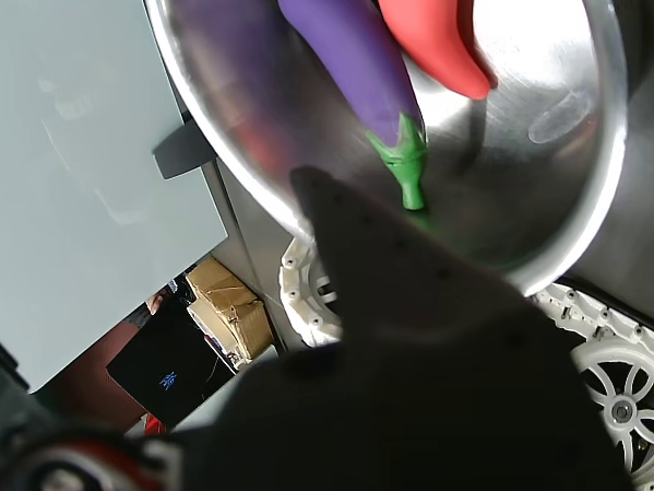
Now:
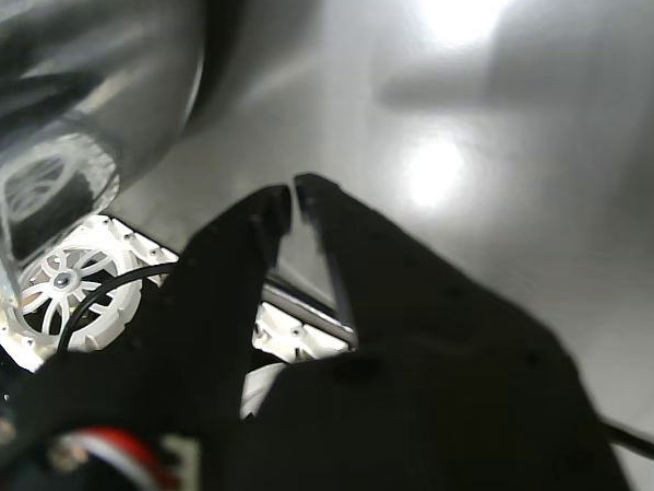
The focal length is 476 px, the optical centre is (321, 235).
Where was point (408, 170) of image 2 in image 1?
out of view
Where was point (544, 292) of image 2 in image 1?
out of view
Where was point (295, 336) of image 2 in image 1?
[603, 317]
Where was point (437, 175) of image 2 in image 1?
out of view
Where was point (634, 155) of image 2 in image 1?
out of view
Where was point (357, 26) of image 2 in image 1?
out of view
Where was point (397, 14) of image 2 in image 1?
out of view
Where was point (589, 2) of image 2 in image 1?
out of view
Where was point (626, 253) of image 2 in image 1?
out of view
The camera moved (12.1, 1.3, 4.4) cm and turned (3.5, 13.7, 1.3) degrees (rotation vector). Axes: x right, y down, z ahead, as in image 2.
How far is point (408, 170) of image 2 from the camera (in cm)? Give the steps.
Match in image 1: out of view, so can't triangulate
Depth by eye ≈ 14.2 cm
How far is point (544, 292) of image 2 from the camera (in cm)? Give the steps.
Match in image 1: out of view, so can't triangulate
Depth by eye ≈ 13.9 cm
